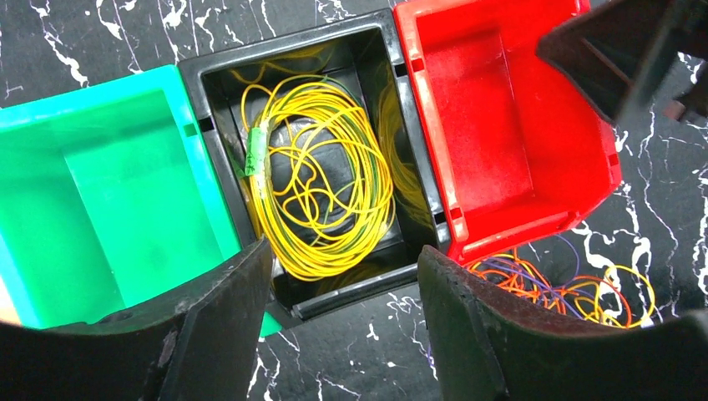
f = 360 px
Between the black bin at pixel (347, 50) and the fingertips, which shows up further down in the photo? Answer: the fingertips
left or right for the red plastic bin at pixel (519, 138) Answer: right
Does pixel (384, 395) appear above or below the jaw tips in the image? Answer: below
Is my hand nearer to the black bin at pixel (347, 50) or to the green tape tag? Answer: green tape tag
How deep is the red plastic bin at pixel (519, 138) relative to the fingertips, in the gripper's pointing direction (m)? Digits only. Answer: 0.151
